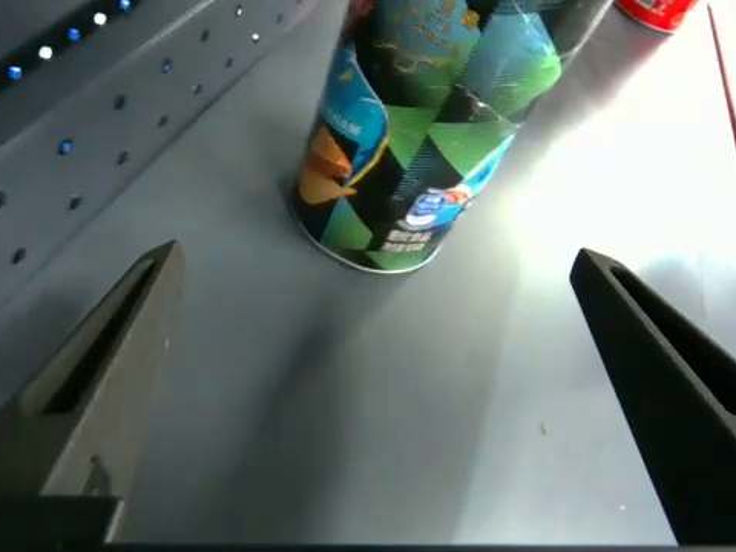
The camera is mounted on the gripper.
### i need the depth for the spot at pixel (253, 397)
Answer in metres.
0.155 m

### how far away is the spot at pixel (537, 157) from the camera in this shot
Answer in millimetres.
278 mm

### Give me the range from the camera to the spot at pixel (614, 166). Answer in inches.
11.5 in

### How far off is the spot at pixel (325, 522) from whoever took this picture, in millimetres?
139 mm

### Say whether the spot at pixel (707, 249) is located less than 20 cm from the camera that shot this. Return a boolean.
false

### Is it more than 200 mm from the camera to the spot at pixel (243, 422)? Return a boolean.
false

